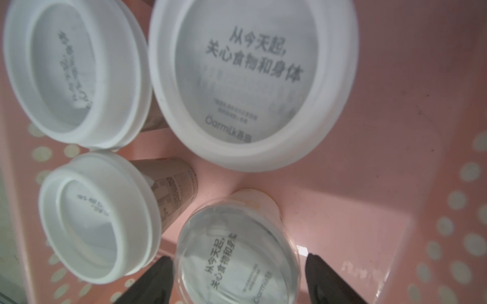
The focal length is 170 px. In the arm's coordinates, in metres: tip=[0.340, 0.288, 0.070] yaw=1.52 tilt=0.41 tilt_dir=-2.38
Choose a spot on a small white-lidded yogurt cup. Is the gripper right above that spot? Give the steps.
Small white-lidded yogurt cup: pixel (110, 203)
Where the gripper would land: (241, 257)
Gap right in the picture ≈ -0.053 m
Gap up in the picture ≈ 0.035 m
Picture right, in the arm's axes = (cos(yaw), sin(yaw)) = (cos(1.52), sin(1.52)) = (0.051, 0.999)
Picture up, in the arm's axes = (-sin(yaw), cos(yaw)) = (-0.999, 0.051)
Move = gap right · picture right + gap up · picture up = -0.053 · (0.051, 0.999) + 0.035 · (-0.999, 0.051) = (-0.038, -0.051) m
Goal = tip + move = (0.340, 0.288) + (-0.038, -0.051) = (0.302, 0.237) m
Length of the move = √((-0.038)² + (-0.051)²) = 0.064 m
Lined up (within 0.02 m)? 0.064 ≥ 0.02, so no
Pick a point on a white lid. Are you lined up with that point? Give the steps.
White lid: pixel (252, 65)
Where the gripper would land: (241, 257)
Gap right in the picture ≈ 0.011 m
Gap up in the picture ≈ 0.086 m
Picture right, in the arm's axes = (cos(yaw), sin(yaw)) = (cos(1.52), sin(1.52)) = (0.051, 0.999)
Picture up, in the arm's axes = (-sin(yaw), cos(yaw)) = (-0.999, 0.051)
Move = gap right · picture right + gap up · picture up = 0.011 · (0.051, 0.999) + 0.086 · (-0.999, 0.051) = (-0.085, 0.015) m
Goal = tip + move = (0.340, 0.288) + (-0.085, 0.015) = (0.255, 0.303) m
Length of the move = √((-0.085)² + 0.015²) = 0.086 m
Lined up (within 0.02 m)? 0.086 ≥ 0.02, so no
